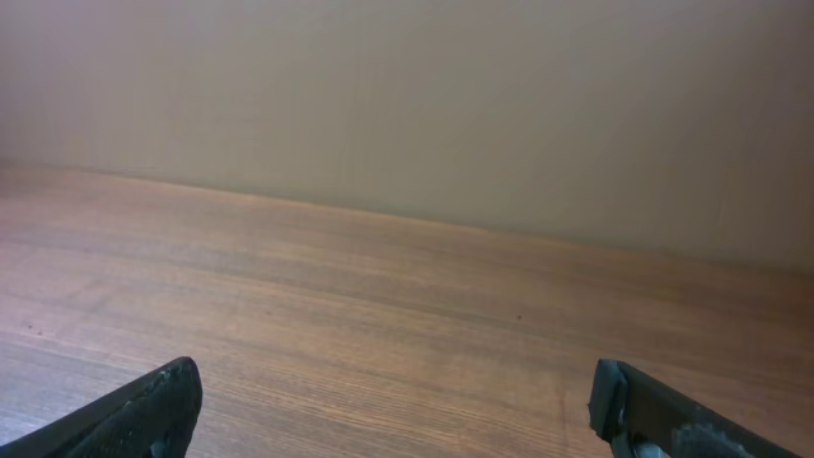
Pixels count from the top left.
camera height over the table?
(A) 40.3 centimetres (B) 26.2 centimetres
(B) 26.2 centimetres
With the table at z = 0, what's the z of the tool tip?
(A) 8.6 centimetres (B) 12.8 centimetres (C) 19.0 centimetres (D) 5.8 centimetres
(C) 19.0 centimetres
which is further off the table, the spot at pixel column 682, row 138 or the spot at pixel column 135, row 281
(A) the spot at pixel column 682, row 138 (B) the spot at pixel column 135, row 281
(A) the spot at pixel column 682, row 138
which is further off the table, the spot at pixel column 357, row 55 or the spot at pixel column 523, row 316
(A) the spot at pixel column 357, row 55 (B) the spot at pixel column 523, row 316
(A) the spot at pixel column 357, row 55
